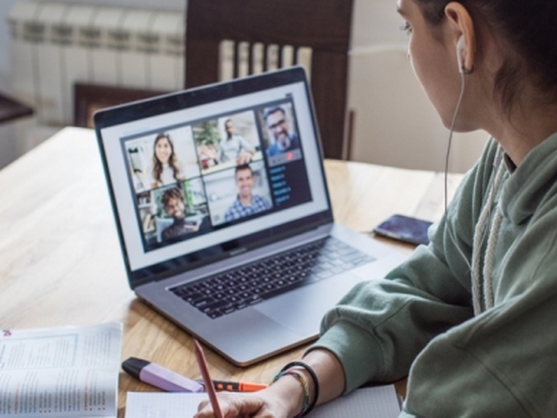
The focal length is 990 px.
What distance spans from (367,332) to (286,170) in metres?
0.38

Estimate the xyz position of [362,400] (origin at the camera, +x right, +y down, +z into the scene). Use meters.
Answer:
(0.09, 0.21, 1.09)

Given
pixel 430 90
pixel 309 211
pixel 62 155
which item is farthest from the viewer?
pixel 62 155

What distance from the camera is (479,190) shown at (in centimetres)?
114

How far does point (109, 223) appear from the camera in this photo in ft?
4.99

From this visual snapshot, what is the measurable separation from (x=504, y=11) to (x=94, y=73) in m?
2.12

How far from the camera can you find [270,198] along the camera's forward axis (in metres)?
1.43

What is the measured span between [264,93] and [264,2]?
1.62 ft

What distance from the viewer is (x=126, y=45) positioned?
9.11 feet

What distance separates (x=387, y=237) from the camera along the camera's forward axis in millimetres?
1501

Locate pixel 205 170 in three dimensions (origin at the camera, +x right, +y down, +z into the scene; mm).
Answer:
(-99, -53, 1355)

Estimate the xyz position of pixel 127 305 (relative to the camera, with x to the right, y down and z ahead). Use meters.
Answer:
(-0.19, 0.12, 1.29)

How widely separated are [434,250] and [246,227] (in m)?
0.29

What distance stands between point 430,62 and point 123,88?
6.44 feet

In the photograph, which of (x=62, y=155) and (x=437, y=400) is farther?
(x=62, y=155)

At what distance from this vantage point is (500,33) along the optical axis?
87 centimetres

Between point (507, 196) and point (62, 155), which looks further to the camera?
point (62, 155)

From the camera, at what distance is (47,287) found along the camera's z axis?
1332 millimetres

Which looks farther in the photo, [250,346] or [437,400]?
[250,346]

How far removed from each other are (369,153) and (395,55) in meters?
0.31

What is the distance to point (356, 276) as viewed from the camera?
1354mm

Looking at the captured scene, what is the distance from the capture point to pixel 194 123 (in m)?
1.35

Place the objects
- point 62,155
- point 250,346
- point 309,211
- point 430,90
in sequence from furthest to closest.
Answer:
point 62,155 → point 309,211 → point 250,346 → point 430,90
